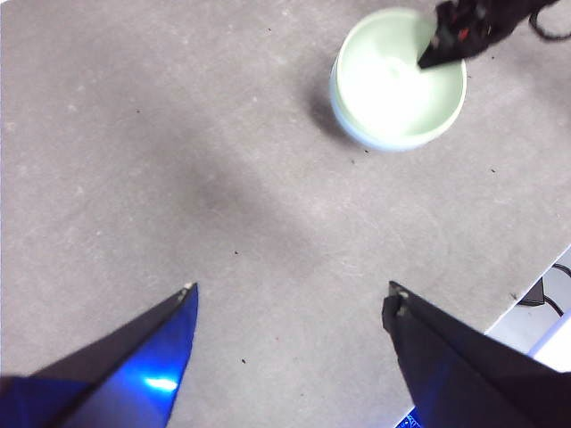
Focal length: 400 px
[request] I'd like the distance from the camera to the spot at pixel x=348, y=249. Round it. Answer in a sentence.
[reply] The camera sees the spot at pixel x=348, y=249 at a depth of 49 centimeters.
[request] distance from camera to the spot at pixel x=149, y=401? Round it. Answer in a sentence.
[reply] The depth of the spot at pixel x=149, y=401 is 10 centimeters.
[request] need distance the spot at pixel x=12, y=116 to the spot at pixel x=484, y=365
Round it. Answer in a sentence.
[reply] As the crow flies, the spot at pixel x=12, y=116 to the spot at pixel x=484, y=365 is 64 centimeters.
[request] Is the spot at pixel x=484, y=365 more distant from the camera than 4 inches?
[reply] No.
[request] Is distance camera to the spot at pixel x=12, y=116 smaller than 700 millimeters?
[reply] Yes.
